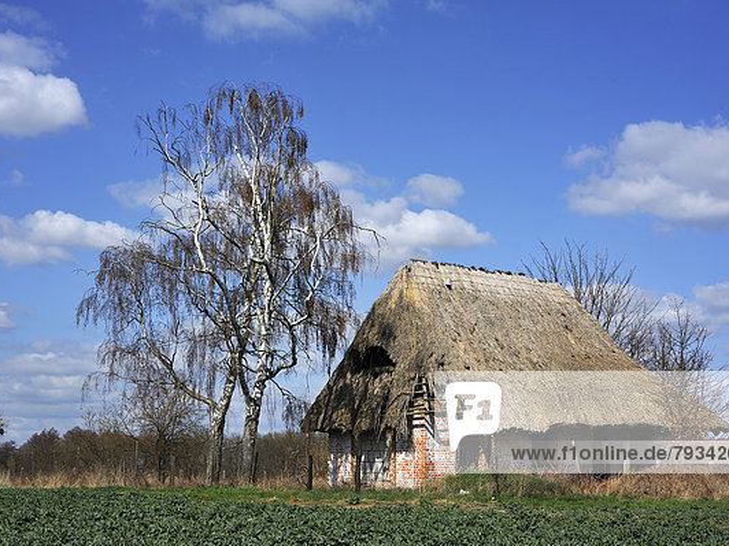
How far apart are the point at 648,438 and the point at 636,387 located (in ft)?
5.55

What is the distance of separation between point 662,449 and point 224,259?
613 inches

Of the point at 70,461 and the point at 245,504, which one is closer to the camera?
the point at 245,504

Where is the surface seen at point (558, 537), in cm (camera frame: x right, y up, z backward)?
(302, -412, -1153)

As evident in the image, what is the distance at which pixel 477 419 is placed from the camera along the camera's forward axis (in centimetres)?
2047

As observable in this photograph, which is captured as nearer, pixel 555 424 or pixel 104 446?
pixel 555 424

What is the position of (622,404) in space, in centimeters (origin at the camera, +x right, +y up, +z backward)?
(820, -418, -2355)

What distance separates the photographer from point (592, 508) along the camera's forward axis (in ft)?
50.1

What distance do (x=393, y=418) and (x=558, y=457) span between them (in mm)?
5750

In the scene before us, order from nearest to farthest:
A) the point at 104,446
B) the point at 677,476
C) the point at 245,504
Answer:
the point at 245,504, the point at 677,476, the point at 104,446

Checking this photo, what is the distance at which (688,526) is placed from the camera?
13148 millimetres

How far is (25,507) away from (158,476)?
26.4 ft

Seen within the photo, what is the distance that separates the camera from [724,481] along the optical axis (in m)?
20.4

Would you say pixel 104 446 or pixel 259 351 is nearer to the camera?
pixel 259 351

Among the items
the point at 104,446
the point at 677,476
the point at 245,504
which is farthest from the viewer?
the point at 104,446

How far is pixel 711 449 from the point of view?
24090mm

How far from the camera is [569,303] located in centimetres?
2895

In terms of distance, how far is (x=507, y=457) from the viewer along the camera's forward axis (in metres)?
21.3

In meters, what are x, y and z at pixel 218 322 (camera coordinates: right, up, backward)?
(-4.30, -1.45, -21.64)

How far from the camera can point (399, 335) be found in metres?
22.6

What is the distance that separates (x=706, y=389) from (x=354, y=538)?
2025cm

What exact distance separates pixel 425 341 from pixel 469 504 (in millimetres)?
6608

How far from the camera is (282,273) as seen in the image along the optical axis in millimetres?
22644
